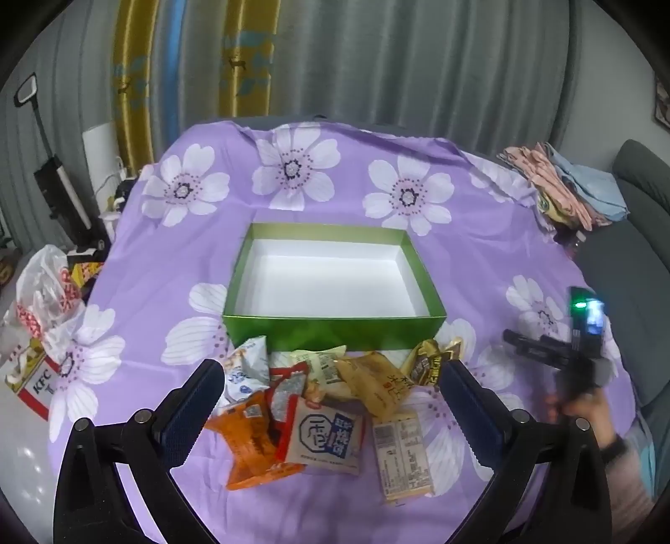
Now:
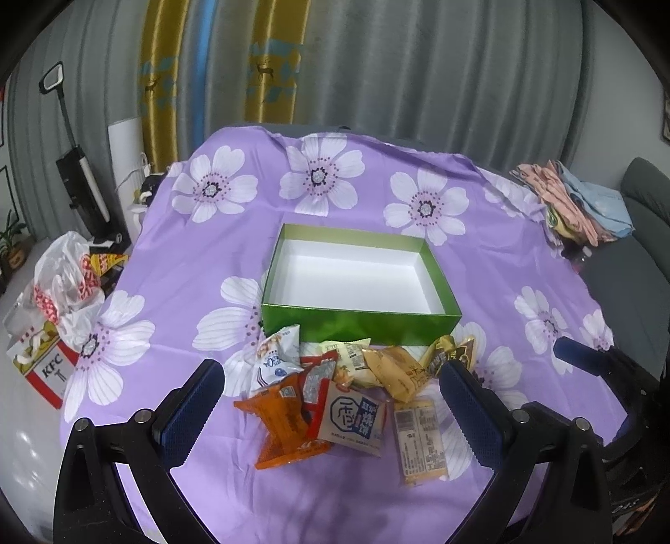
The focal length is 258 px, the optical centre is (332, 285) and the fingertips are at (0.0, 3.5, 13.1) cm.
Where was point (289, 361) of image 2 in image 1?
[254, 377]
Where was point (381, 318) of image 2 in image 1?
[357, 323]
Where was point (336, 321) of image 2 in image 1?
[307, 328]
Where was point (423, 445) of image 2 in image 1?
[405, 462]
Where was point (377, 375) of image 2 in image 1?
[352, 388]
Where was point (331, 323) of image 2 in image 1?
[303, 330]
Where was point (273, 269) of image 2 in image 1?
[239, 274]
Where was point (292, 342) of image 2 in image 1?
[258, 355]
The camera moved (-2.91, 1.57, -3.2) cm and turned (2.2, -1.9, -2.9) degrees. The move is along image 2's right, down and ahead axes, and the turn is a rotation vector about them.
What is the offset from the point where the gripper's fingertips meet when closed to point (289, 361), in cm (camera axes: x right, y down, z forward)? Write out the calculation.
In image 1: (254, 377)
Lens distortion: too large to triangulate
Estimated depth ≈ 27.6 cm
Right of the camera ≈ -4.8 cm
Down from the camera ≈ 8.5 cm
Offset = (right, down, depth) - fingertips = (-4.8, 8.5, 27.6) - (0.0, 3.5, 13.1) = (-4.8, 5.0, 14.5) cm
Between the fingers? no
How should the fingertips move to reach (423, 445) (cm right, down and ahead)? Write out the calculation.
In image 1: (405, 462)
Lens distortion: too large to triangulate
Estimated depth ≈ 23.5 cm
Right of the camera ≈ 10.2 cm
Down from the camera ≈ 17.8 cm
Offset = (right, down, depth) - fingertips = (10.2, 17.8, 23.5) - (0.0, 3.5, 13.1) = (10.2, 14.3, 10.4) cm
Between the fingers? no
